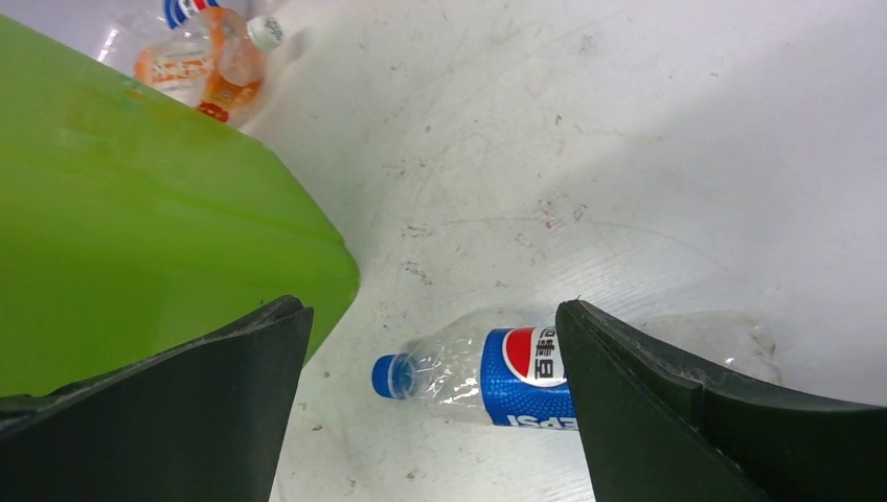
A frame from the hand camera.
**Question:** Which of the bottle located at x=201, y=67 or the blue cap located at x=392, y=368 could the wrist camera touch with a shorter straight move?
**Answer:** The blue cap.

**Question:** Which would a lidar pulse from the camera bounce back from later: the blue label located at x=525, y=391 or the bottle located at x=201, y=67?
**Answer:** The bottle.

**Question:** If an outpainting tool extended the scene outward past the bottle located at x=201, y=67, away from the blue cap located at x=392, y=368, which border would grow, right or left?
**Answer:** Left.

**Question:** Using pixel coordinates with the origin at the top-left corner, does the blue cap located at x=392, y=368 have a smaller x value than the bottle located at x=201, y=67?
**Answer:** No.

**Question:** Looking from the bottom of the picture upward, is the blue label located at x=525, y=391 seen earlier than the bottle located at x=201, y=67?
**Answer:** Yes.

